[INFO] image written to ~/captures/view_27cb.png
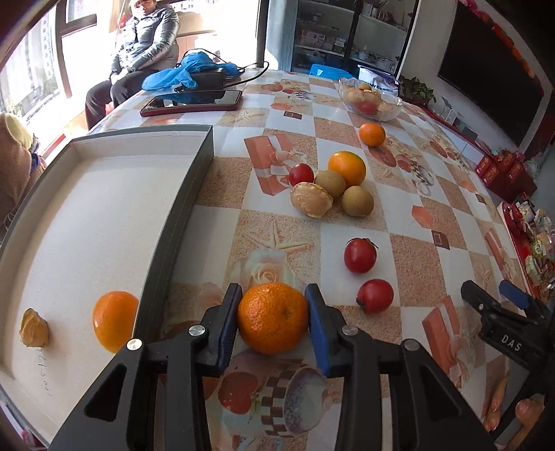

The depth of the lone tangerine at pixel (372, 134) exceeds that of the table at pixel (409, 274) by 78 mm.
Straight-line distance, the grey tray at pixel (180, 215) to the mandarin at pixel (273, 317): 92 mm.
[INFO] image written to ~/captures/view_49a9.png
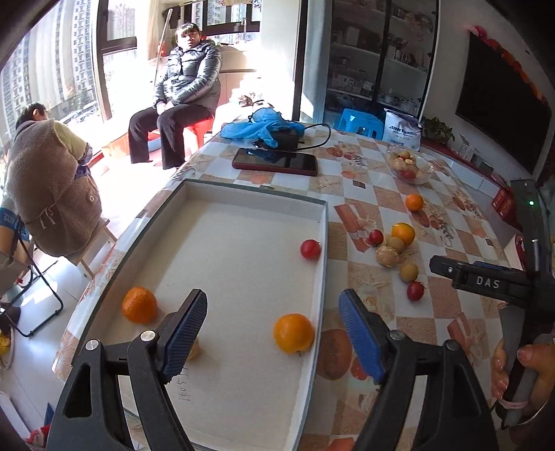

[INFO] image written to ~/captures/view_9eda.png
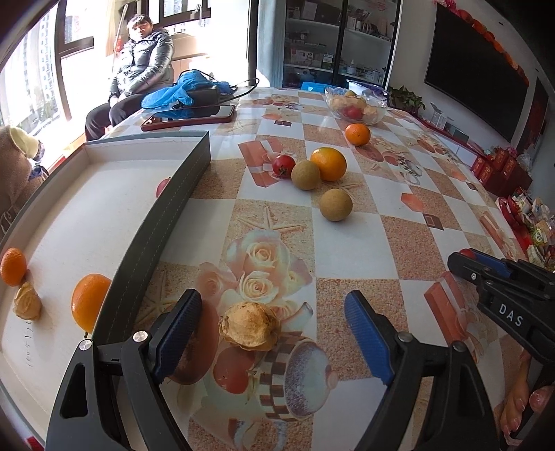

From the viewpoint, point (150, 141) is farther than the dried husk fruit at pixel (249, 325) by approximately 106 mm.
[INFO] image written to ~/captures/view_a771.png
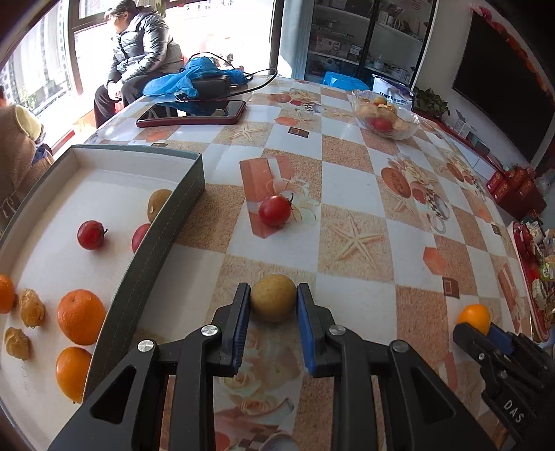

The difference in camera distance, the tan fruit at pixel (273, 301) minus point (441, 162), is -168 mm.
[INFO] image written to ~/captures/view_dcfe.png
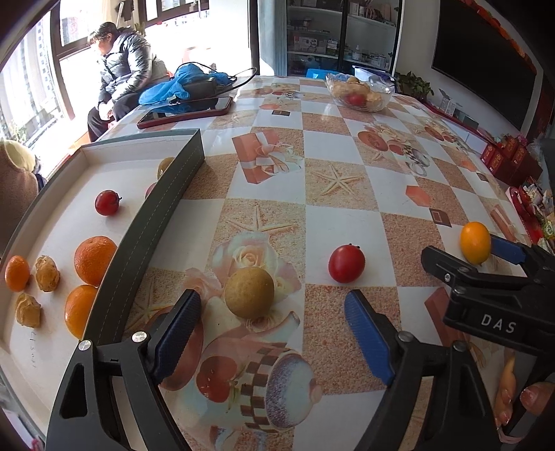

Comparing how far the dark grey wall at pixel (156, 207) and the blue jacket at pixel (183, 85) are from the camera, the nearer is the dark grey wall.
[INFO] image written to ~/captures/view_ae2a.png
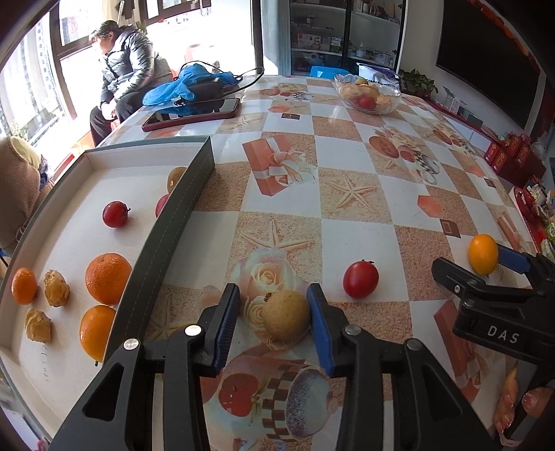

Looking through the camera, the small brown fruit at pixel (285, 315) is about 99 mm away.
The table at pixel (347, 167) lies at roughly 200 mm from the camera.
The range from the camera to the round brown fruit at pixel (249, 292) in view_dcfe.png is 101 mm.
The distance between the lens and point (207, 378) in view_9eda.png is 89 mm.
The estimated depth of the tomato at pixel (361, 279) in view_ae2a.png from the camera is 114 mm.
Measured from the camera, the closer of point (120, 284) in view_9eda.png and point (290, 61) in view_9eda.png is point (120, 284) in view_9eda.png.
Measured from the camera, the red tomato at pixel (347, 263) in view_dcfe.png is 114 mm away.
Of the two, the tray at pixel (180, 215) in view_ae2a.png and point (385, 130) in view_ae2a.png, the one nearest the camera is the tray at pixel (180, 215) in view_ae2a.png.
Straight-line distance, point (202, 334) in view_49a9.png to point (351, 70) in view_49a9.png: 2001 mm.
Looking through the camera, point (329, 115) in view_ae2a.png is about 278 mm away.
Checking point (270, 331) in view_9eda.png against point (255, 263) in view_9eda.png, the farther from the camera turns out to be point (255, 263) in view_9eda.png.
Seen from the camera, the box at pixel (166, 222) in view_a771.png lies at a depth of 126 mm.
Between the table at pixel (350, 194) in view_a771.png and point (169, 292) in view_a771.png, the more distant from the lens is the table at pixel (350, 194) in view_a771.png.
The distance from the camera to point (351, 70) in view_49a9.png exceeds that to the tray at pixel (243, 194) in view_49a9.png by 1007 mm.
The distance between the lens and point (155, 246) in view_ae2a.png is 119 mm.
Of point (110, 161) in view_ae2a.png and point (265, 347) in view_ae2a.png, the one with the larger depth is point (110, 161) in view_ae2a.png.
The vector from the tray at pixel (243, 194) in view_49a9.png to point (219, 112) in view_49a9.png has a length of 1040 mm.
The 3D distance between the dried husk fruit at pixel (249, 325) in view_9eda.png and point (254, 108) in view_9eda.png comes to 374 mm.
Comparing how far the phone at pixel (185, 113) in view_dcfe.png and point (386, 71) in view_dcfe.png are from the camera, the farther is point (386, 71) in view_dcfe.png.
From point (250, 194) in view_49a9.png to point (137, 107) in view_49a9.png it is 1978 mm.
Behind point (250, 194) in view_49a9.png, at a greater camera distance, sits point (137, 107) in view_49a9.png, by 1097 mm.
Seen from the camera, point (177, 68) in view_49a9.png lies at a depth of 998 mm.
